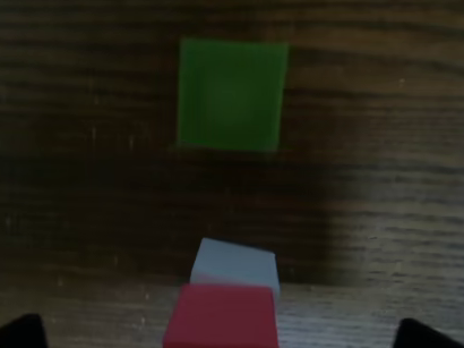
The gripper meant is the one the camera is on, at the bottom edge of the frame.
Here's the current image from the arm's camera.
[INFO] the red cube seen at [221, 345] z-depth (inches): 3.1
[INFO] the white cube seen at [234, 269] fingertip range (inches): 0.9
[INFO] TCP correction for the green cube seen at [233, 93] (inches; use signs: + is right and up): [+0.1, +2.3]
